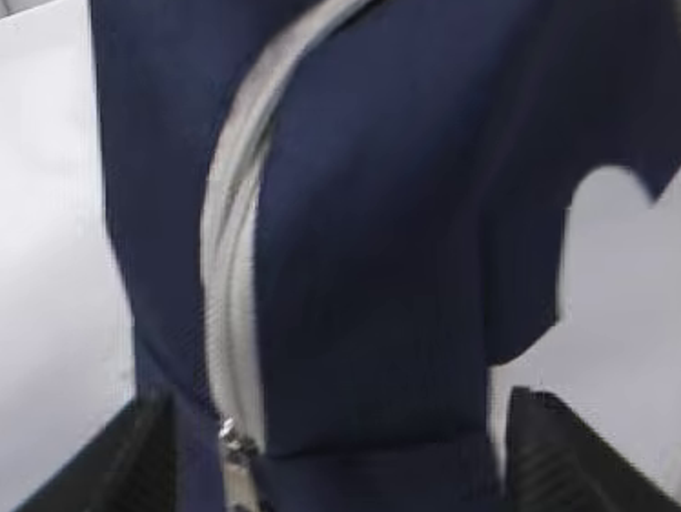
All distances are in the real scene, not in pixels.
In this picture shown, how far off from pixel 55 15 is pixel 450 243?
67.5 cm

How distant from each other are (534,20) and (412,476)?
101mm

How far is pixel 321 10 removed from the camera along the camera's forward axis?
0.589 feet

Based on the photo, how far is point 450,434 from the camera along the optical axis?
0.649 ft

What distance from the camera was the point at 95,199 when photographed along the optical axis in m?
0.489

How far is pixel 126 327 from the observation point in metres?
0.393

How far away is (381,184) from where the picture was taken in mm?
165

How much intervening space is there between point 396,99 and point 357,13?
0.078 feet

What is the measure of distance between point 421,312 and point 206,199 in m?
0.048

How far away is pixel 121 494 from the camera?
0.094 m

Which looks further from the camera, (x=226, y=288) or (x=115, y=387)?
(x=115, y=387)

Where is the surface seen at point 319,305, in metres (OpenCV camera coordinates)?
(-0.004, 0.009, 0.172)

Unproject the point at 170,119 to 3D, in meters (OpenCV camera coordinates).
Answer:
(-0.034, -0.027, 0.180)

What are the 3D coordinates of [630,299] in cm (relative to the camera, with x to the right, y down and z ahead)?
(11.9, 1.8, 36.5)

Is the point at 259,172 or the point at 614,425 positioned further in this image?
the point at 614,425

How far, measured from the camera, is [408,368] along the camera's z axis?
0.608 ft

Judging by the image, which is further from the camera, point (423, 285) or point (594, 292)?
point (594, 292)

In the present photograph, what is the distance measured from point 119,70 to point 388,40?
0.057 meters

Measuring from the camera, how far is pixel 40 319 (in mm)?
405

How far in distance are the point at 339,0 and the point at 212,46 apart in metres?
0.027

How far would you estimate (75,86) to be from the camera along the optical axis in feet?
2.061
